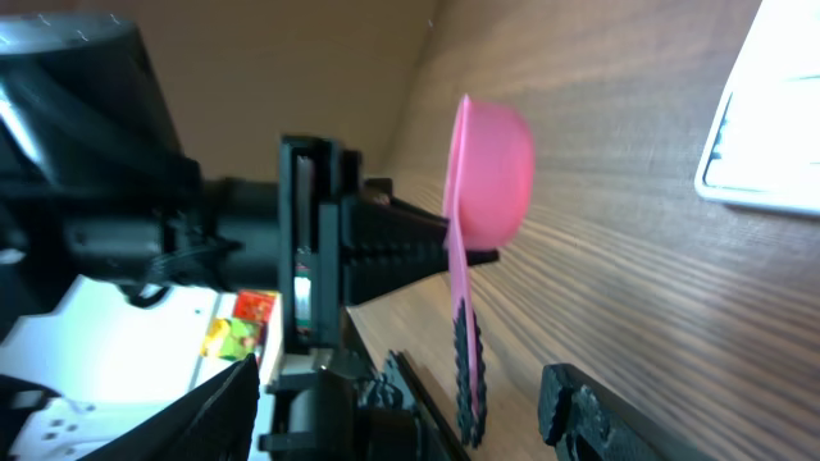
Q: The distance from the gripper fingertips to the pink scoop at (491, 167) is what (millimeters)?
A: 103 millimeters
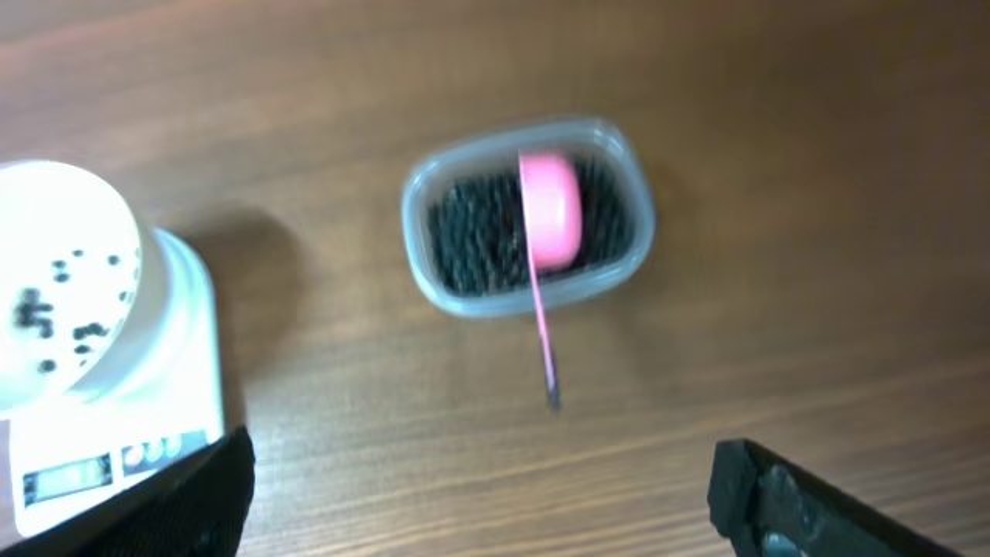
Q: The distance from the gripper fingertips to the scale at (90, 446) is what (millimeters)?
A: 401 millimeters
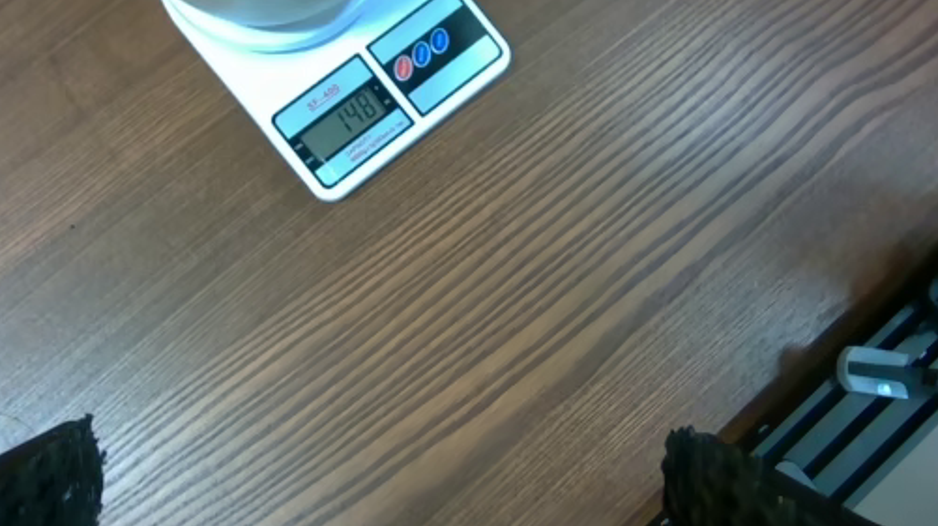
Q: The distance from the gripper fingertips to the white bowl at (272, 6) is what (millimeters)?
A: 263 millimeters
